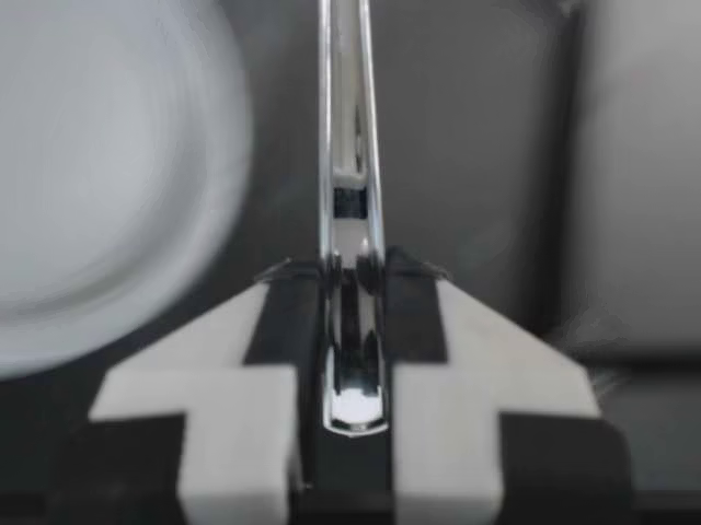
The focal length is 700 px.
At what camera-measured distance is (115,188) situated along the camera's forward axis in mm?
336

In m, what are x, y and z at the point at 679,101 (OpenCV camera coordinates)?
(0.194, -0.100, 0.405)

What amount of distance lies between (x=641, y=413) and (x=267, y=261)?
0.768ft

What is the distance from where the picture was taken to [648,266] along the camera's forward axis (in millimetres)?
398

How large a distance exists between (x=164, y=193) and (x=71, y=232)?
0.054 m

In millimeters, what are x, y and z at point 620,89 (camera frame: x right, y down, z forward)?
(161, -109, 411)

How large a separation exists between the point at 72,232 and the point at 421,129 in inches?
8.44

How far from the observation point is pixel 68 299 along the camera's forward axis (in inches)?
12.17

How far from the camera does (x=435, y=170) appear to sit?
424mm

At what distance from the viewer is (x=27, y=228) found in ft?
0.991

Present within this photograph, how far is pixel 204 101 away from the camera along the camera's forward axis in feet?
1.266

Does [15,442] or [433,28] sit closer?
[15,442]

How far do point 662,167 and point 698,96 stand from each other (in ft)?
0.156

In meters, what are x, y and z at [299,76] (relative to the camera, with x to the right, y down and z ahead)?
(-0.031, -0.127, 0.451)

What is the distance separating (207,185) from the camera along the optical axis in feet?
1.231

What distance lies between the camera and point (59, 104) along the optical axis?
325 mm

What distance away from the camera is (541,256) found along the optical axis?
1.341 ft

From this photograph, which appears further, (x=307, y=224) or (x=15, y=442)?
(x=307, y=224)

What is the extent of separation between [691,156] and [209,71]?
27.9 centimetres

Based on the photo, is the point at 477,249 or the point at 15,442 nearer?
the point at 15,442

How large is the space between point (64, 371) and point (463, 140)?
0.260 metres
